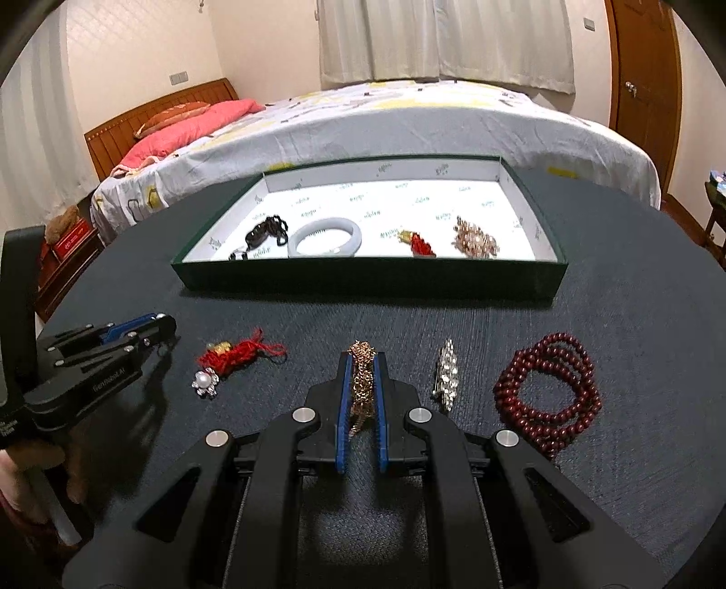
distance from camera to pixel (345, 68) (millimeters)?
Looks like 1402 millimeters.

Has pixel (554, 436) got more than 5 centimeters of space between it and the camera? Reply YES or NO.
YES

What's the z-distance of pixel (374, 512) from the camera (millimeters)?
Close to 100 millimeters.

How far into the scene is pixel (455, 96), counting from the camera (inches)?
Depth: 22.4 inches.

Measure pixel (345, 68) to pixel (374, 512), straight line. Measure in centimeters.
I'd say 205.1 centimeters.

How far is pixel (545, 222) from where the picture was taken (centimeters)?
Depth: 18.3 centimeters.

